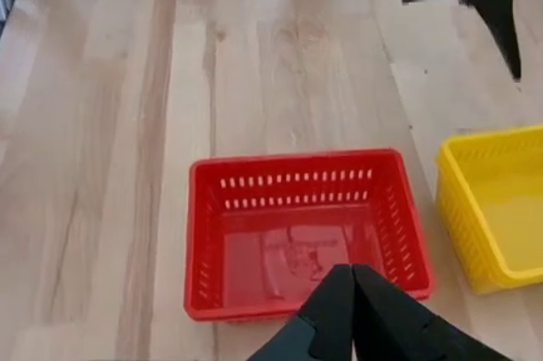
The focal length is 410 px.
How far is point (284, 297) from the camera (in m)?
0.30
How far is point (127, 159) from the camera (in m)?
0.36
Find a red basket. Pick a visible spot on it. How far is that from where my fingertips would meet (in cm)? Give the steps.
Where the fingertips would meet: at (352, 280), depth ≈ 10.9 cm
Red basket: at (296, 213), depth ≈ 33.3 cm
Ahead = object depth - fingertip depth = 33.3 - 10.9 = 22.4 cm
Right of the fingertips ≈ -2.3 cm
Down from the fingertips ≈ -1.6 cm
Total distance = sqrt(ahead^2 + right^2 + down^2) = sqrt(22.4^2 + (-2.3)^2 + (-1.6)^2) = 22.6 cm
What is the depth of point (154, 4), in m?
0.48
